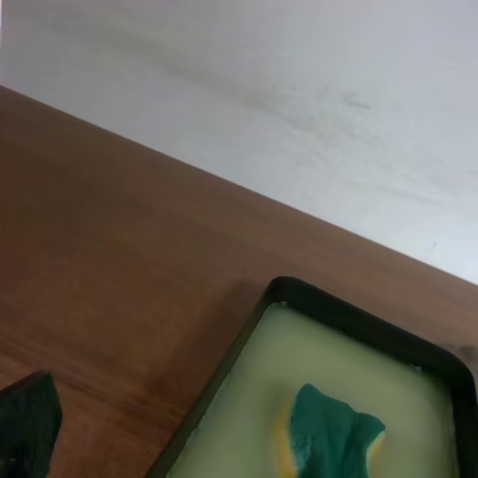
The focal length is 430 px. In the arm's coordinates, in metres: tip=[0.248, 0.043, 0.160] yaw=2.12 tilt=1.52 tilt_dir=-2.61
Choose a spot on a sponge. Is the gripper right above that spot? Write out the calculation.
Sponge: at (328, 436)
Going straight down, the gripper lands: below the picture
Gap right in the picture ≈ 0.093 m
Gap up in the picture ≈ 0.120 m
Picture right, in the arm's axes = (cos(yaw), sin(yaw)) = (cos(2.12), sin(2.12)) = (-0.522, 0.853)
Picture up, in the arm's axes = (-sin(yaw), cos(yaw)) = (-0.853, -0.522)
Move = gap right × picture right + gap up × picture up = 0.093 × (-0.522, 0.853) + 0.120 × (-0.853, -0.522) = (-0.151, 0.017) m
New position = tip + move = (0.248, 0.043) + (-0.151, 0.017) = (0.097, 0.060) m
Distance to move = √((-0.151)² + 0.017²) = 0.152 m
Lined up (within 0.02 m)? 0.152 ≥ 0.02, so no
